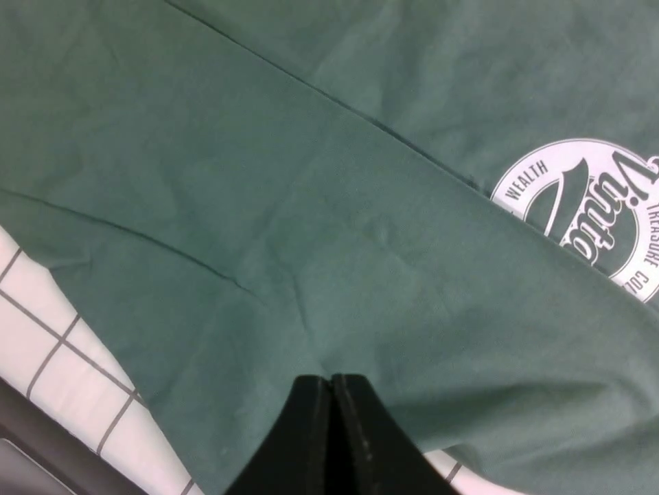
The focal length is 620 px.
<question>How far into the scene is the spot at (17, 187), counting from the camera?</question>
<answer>About 33.4 centimeters</answer>
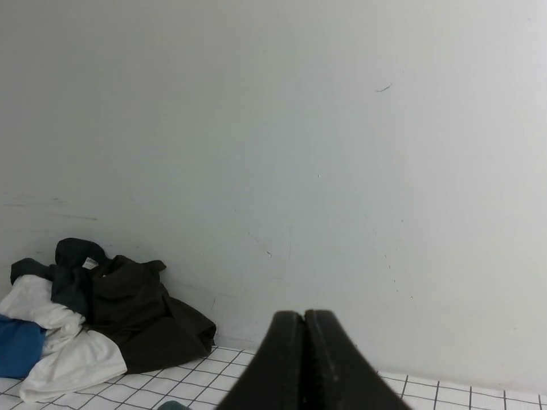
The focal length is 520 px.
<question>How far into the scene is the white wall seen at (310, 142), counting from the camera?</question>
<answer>About 79.1 centimeters</answer>
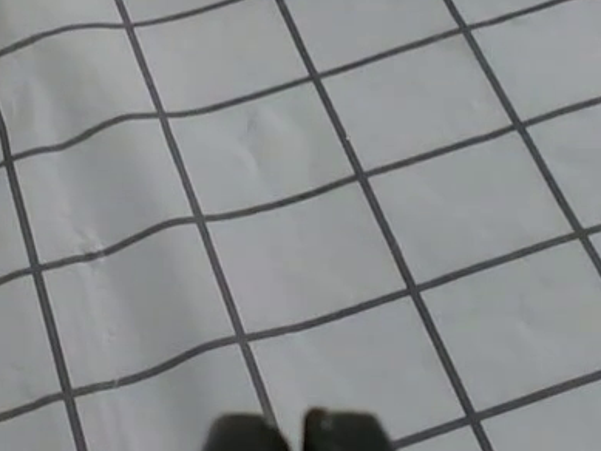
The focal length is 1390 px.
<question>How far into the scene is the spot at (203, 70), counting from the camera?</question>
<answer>About 41.5 centimeters</answer>
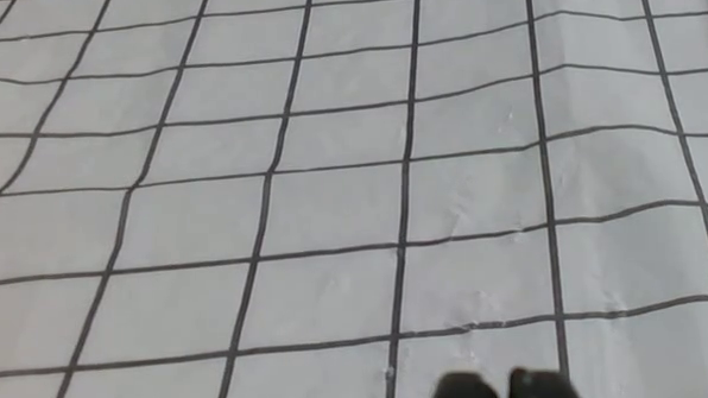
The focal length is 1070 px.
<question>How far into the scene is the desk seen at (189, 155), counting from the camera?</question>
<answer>About 39.2 centimeters</answer>
